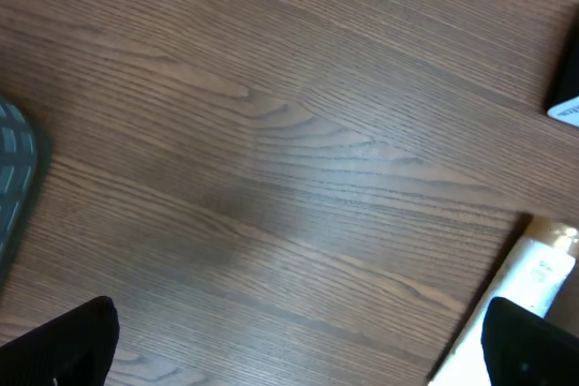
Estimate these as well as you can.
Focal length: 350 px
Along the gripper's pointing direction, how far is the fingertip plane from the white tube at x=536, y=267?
205 millimeters.
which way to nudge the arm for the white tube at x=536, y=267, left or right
Right.
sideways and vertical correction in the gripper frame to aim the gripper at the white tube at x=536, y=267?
Right 240 millimeters, down 143 millimeters.
